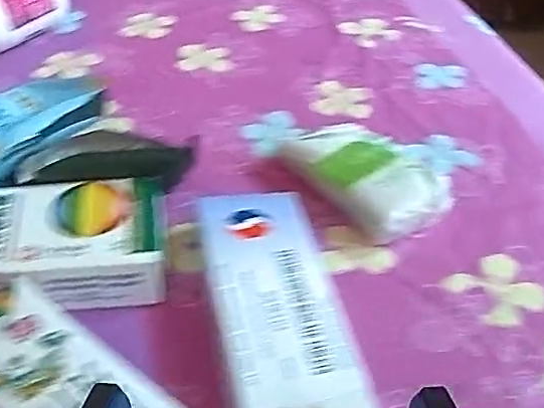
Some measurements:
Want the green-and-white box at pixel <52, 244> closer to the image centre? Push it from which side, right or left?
left
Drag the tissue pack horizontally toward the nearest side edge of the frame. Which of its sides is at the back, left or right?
left
